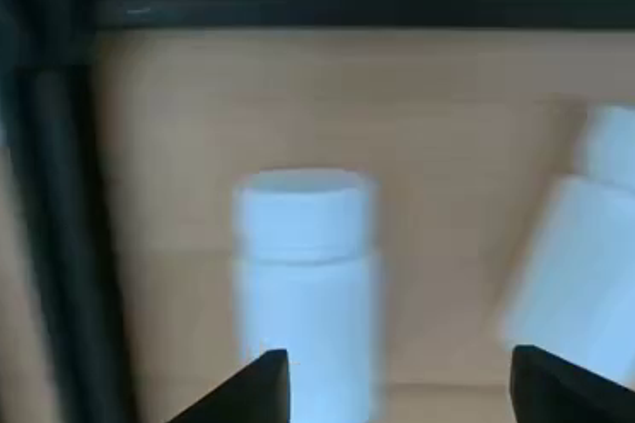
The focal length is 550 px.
The planar move that aligns the end effector with the round cap at 304,208 is 21 mm to the left and 20 mm up.
Along the gripper's pointing direction, the bottle at 623,239 lies ahead of the fingertips by 35 mm.
The sideways correction needed to align the end effector with the bottle at 623,239 is 59 mm to the right.
To line up on the bottle at 623,239, the camera view shows the gripper should go up.
The forward distance from the fingertips along the gripper's pointing direction to the round cap at 304,208 is 47 mm.
